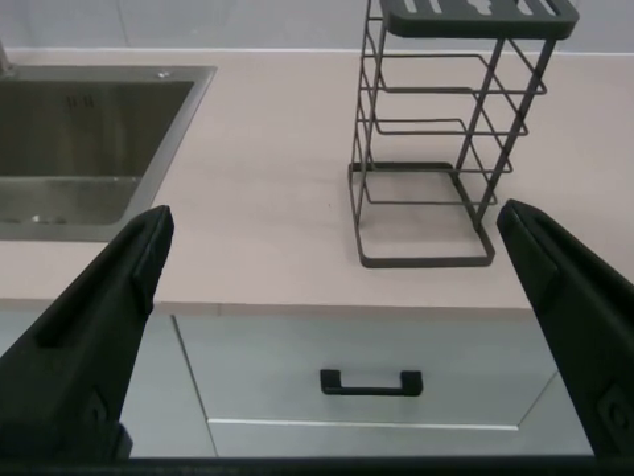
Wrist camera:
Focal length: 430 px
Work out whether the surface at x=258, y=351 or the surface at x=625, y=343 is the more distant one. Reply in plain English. Of the surface at x=258, y=351 and the surface at x=625, y=343, the more distant from the viewpoint is the surface at x=258, y=351.
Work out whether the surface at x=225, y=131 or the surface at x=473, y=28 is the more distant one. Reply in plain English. Of the surface at x=225, y=131 and the surface at x=473, y=28, the more distant from the viewpoint is the surface at x=225, y=131.
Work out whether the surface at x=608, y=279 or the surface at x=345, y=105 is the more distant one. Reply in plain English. Of the surface at x=608, y=279 and the surface at x=345, y=105, the more distant from the viewpoint is the surface at x=345, y=105.
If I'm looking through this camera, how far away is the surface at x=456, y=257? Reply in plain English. From the lens, the surface at x=456, y=257 is about 370 mm away.
